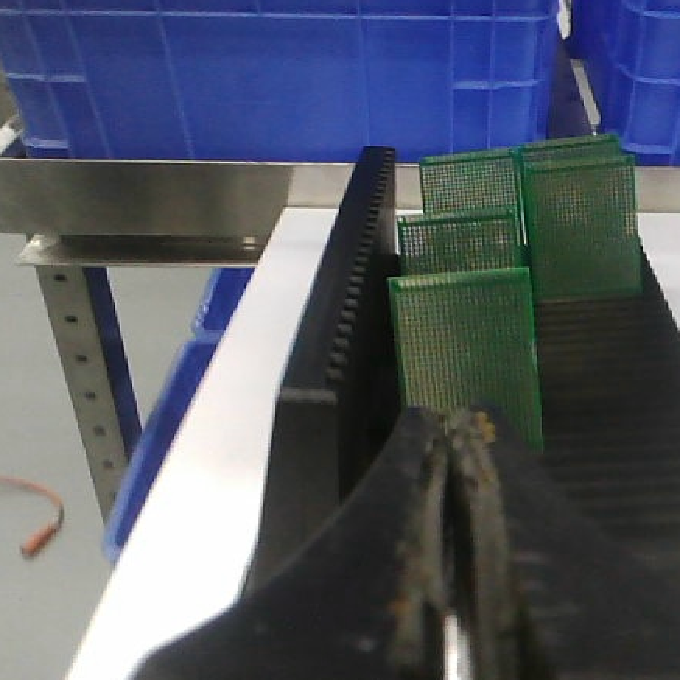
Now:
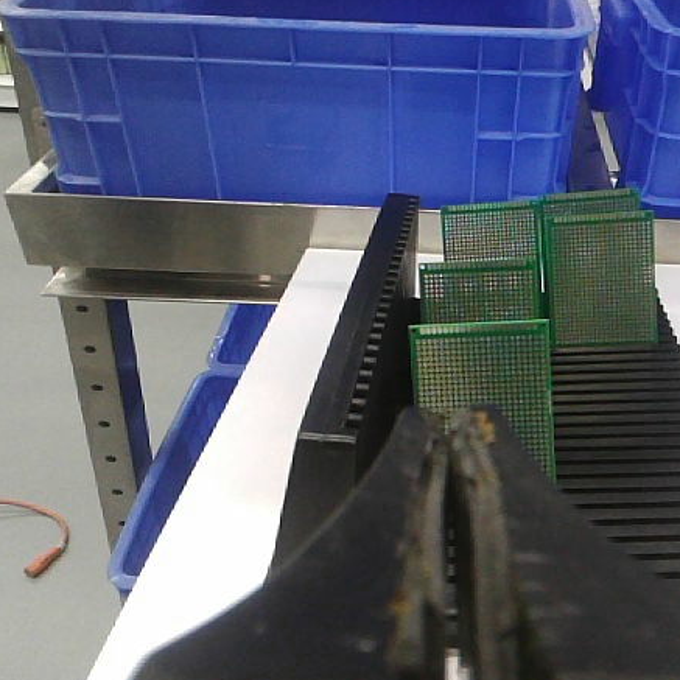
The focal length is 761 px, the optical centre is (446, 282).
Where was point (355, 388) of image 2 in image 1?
[334, 342]
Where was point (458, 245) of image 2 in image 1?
[437, 197]
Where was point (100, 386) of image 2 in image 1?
[84, 357]
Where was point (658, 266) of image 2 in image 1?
[641, 214]
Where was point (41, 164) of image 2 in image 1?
[6, 128]
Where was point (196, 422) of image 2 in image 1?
[182, 389]
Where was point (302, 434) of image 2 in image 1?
[282, 395]
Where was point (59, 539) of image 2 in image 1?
[53, 515]
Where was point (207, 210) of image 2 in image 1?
[179, 172]
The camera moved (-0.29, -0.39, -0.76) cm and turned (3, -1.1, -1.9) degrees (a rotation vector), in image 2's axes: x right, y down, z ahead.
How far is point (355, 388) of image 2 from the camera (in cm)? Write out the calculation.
Match in image 1: (334, 342)
Lens distortion: small
Without the rotation = (334, 342) rotated by (-3, 1.1, 1.9) degrees = (346, 379)
Parallax in x = 346 - 355 = -9 px, too small to triangulate
Depth by eye ≈ 29.4 cm
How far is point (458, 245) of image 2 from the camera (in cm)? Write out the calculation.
Match in image 1: (437, 197)
Lens distortion: small
Without the rotation = (437, 197) rotated by (-3, 1.1, 1.9) degrees = (454, 237)
Parallax in y = 237 - 245 = -8 px, too small to triangulate
Depth by eye ≈ 46.6 cm
